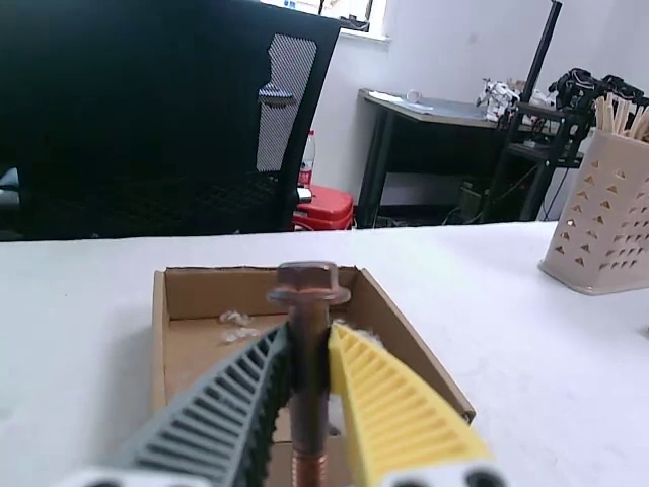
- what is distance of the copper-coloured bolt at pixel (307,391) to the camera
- About 0.12m
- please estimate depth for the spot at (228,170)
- About 0.78m
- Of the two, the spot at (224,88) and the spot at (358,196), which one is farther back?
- The spot at (358,196)
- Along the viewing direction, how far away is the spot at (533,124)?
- About 2.01m
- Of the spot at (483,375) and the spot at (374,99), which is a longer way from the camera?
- The spot at (374,99)
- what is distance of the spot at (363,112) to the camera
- About 2.35m
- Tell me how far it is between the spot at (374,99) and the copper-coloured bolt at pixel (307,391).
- About 2.19m
